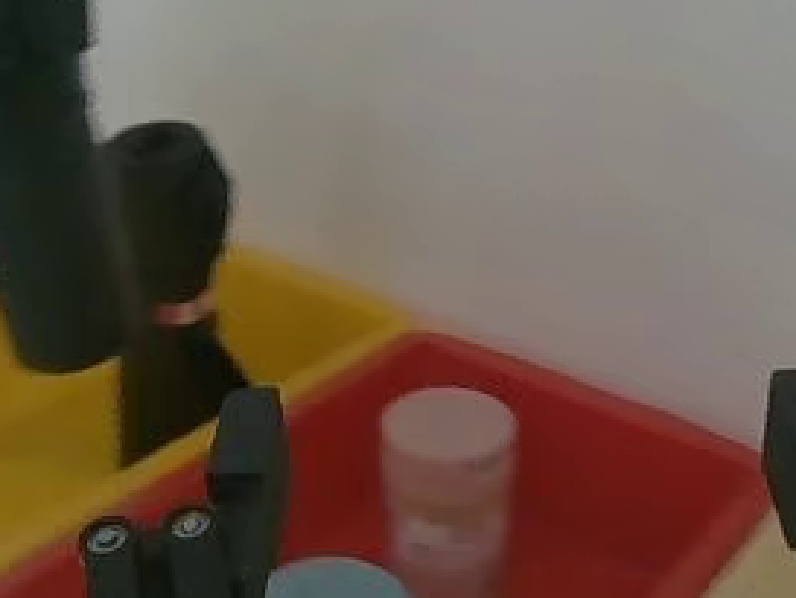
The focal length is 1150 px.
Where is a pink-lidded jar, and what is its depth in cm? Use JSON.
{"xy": [447, 439], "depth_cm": 41.3}
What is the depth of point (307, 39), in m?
0.538
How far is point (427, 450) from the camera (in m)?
0.405
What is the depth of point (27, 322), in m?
0.361
